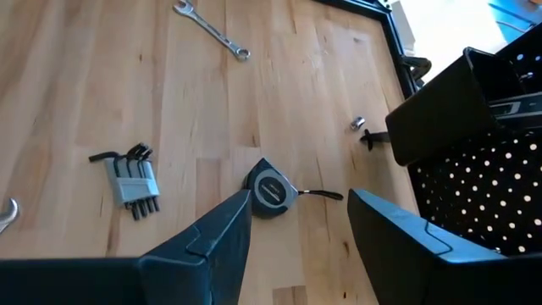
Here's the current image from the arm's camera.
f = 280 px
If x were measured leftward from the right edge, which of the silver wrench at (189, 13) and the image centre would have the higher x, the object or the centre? The object.
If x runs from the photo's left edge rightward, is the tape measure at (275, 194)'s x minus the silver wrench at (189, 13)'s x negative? No.
